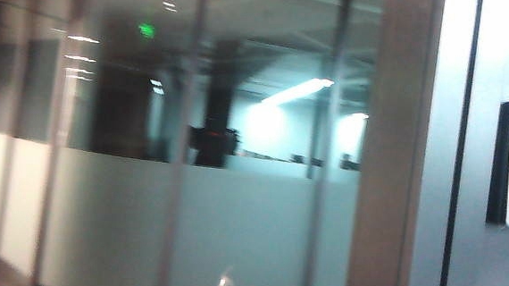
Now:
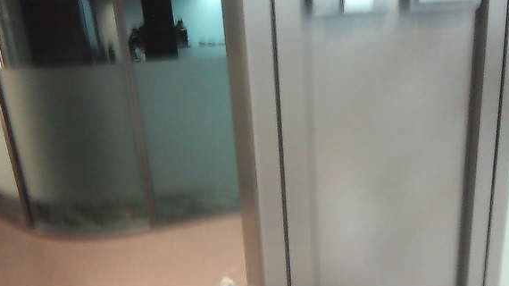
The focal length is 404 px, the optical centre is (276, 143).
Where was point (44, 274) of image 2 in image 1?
out of view
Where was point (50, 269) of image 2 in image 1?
out of view
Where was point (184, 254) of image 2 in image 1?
out of view
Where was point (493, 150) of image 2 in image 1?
out of view
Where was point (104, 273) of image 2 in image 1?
out of view
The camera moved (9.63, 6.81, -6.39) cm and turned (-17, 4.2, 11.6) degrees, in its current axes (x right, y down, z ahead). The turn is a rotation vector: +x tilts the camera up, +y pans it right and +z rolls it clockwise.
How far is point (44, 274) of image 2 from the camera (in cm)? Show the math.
Match in image 1: out of view, so can't triangulate
Depth ≈ 231.9 cm
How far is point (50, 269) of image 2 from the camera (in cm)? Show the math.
Match in image 1: out of view, so can't triangulate
Depth ≈ 236.8 cm
